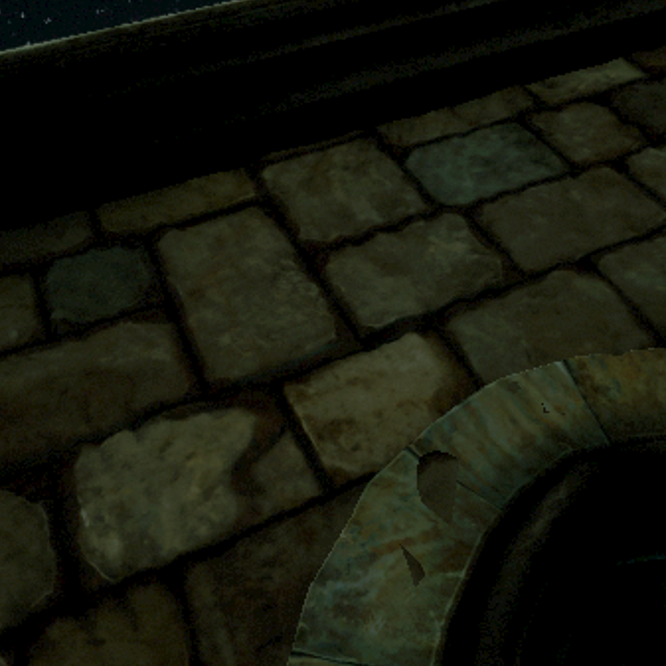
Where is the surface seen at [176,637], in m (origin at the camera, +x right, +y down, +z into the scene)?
(-0.24, 0.46, 0.94)

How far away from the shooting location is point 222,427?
1.19m

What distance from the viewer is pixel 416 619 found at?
0.94 metres

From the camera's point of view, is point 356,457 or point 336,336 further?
point 336,336

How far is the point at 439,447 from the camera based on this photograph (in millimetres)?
1142

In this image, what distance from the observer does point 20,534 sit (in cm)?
107

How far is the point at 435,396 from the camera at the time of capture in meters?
1.22

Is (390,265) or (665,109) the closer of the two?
(390,265)

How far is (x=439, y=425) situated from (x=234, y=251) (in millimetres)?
680

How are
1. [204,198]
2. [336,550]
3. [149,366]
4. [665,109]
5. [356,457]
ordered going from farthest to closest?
[665,109], [204,198], [149,366], [356,457], [336,550]

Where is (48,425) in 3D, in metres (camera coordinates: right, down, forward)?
(-0.55, 0.18, 1.22)

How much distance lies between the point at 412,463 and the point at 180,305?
65 cm

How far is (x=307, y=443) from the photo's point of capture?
3.82 ft

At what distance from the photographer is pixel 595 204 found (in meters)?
1.60

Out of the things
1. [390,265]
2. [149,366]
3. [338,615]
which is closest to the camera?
[338,615]

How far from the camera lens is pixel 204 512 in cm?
108

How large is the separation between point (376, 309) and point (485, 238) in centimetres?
37

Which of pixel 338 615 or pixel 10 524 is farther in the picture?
pixel 10 524

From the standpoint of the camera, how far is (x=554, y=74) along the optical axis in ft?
6.71

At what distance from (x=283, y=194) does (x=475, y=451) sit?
0.88m

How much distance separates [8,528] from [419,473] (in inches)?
28.3

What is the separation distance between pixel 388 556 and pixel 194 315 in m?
0.68

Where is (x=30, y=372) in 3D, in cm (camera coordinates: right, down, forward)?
(-63, 8, 131)
